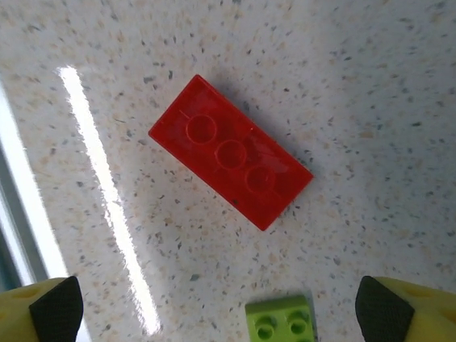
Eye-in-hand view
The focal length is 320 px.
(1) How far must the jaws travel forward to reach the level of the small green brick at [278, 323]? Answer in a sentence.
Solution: Projected onto the approach axis, the distance from the fingertips to the small green brick at [278, 323] comes to 0.038 meters.
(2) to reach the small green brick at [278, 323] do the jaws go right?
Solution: yes
